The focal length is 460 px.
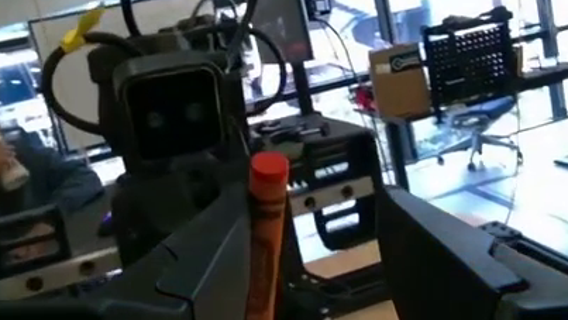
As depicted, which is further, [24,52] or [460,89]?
[24,52]

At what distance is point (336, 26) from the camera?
3525 mm

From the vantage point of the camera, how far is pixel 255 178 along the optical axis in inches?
3.98

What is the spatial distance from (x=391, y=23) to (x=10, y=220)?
375.0 centimetres

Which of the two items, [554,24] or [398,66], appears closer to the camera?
[398,66]

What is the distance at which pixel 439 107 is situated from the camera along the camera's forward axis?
228.1 centimetres

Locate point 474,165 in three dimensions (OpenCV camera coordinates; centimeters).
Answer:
(150.6, 4.0, 364.3)

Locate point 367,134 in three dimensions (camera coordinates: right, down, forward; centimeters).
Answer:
(4.2, -1.3, 23.3)

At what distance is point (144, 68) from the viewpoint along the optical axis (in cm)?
20.6

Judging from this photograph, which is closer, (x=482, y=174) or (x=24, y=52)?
(x=24, y=52)

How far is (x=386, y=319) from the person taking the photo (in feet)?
2.005

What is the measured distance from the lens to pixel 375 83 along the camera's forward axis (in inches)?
91.17

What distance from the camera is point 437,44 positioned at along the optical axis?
2211mm

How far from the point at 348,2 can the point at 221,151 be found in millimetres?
3566

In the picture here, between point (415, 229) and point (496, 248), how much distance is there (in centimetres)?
1.4

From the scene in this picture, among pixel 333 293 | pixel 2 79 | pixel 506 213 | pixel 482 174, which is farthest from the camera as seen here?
pixel 482 174

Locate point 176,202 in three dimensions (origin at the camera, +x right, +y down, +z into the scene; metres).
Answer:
(-0.043, 0.017, 0.184)

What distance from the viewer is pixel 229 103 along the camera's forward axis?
0.228 meters

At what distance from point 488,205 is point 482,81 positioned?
3.171 feet

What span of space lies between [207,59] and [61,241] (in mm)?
102

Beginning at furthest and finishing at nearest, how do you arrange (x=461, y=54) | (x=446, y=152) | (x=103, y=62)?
(x=446, y=152) > (x=461, y=54) > (x=103, y=62)

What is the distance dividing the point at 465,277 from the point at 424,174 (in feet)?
12.490

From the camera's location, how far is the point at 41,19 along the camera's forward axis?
111.11 inches
